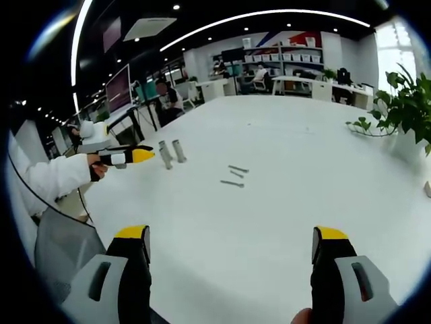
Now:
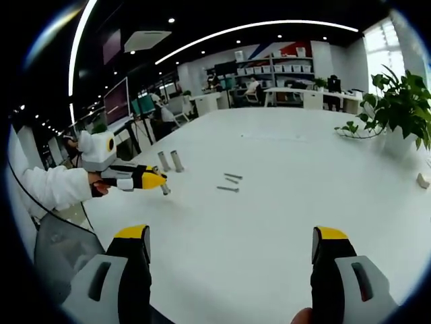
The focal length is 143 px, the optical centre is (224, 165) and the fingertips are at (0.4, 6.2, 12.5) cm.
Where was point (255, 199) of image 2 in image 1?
[261, 196]
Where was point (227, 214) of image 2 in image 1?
[231, 211]
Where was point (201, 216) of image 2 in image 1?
[202, 212]
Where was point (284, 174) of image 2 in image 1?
[292, 169]
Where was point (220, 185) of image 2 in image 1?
[224, 179]
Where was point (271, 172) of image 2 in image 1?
[279, 166]
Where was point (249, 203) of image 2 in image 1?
[254, 200]
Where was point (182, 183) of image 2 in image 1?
[185, 175]
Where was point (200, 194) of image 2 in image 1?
[202, 187]
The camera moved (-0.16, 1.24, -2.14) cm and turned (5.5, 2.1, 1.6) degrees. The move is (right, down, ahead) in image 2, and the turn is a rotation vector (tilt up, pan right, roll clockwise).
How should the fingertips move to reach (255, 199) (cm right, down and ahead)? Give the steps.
Match in image 1: (261, 196)
Lens distortion: small
Corrected for the turn = (261, 196) rotated by (-5.5, -2.1, -1.6) degrees = (257, 209)
Shift in y = 209 - 199 = 10 px
Pixels from centre = 209 - 165 = 44 px
Depth = (focal length * move down - pixels from centre * move ahead) / shift = (143 * 1.24 - 44 * (-2.14)) / 10 = (177.32 - (-94.16)) / 10 = 271.48 / 10 = 27.1 cm
Right of the camera: about 6.1 cm
Down from the camera: about 6.7 cm
Offset = (right, down, depth) - fingertips = (6.1, 6.7, 27.1) - (0.4, 6.2, 12.5) = (5.7, 0.5, 14.6) cm
Would the fingertips close on that exact spot? no
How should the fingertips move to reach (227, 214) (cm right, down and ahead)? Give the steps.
Match in image 1: (231, 211)
Lens distortion: small
Corrected for the turn = (231, 211) rotated by (-5.5, -2.1, -1.6) degrees = (227, 226)
Shift in y = 226 - 214 = 12 px
Pixels from centre = 226 - 165 = 61 px
Depth = (focal length * move down - pixels from centre * move ahead) / shift = (143 * 1.24 - 61 * (-2.14)) / 12 = (177.32 - (-130.54)) / 12 = 307.86 / 12 = 25.7 cm
Right of the camera: about 0.7 cm
Down from the camera: about 9.1 cm
Offset = (right, down, depth) - fingertips = (0.7, 9.1, 25.7) - (0.4, 6.2, 12.5) = (0.3, 2.9, 13.2) cm
Would the fingertips close on that exact spot? no
